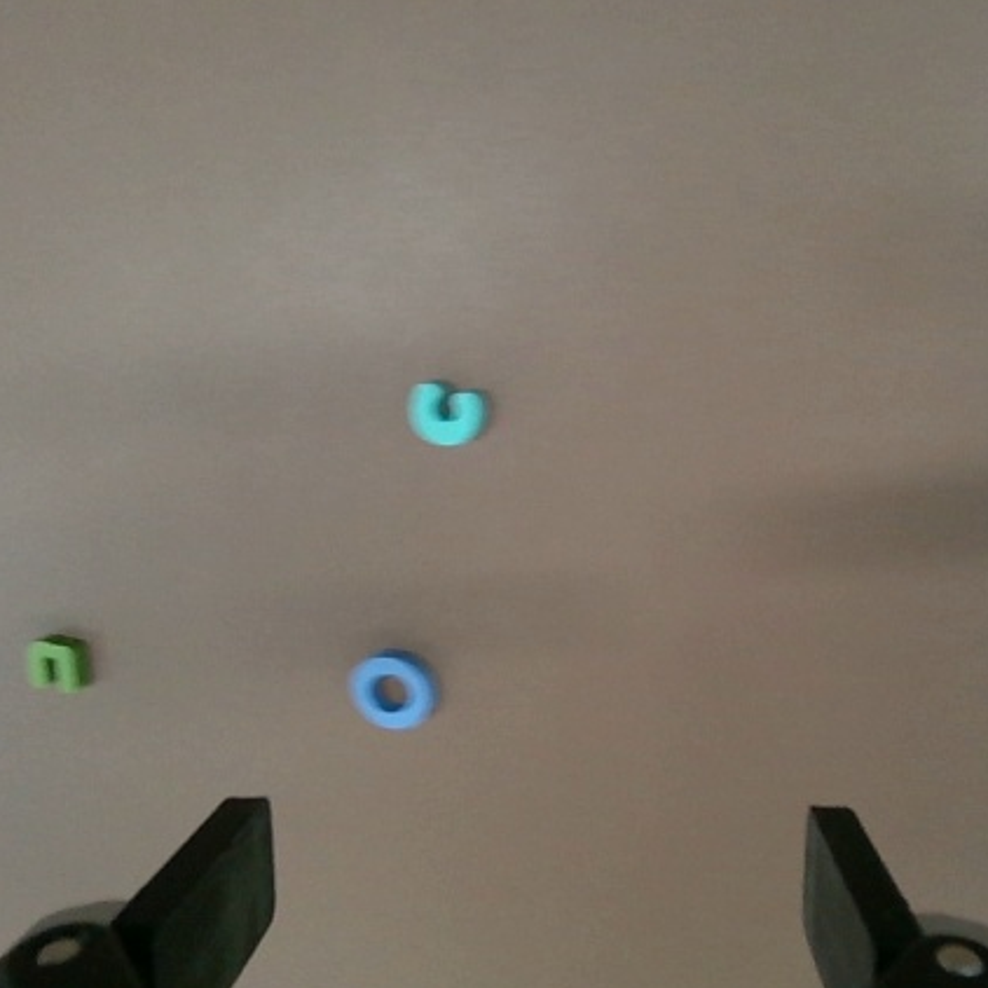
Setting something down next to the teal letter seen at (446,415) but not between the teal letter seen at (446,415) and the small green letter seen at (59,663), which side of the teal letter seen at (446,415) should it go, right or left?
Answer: Right
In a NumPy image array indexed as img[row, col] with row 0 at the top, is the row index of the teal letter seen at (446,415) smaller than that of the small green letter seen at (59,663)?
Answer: Yes
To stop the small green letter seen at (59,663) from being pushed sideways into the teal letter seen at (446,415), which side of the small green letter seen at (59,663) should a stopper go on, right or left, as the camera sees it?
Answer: Right
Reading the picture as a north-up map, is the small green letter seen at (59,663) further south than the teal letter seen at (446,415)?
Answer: Yes
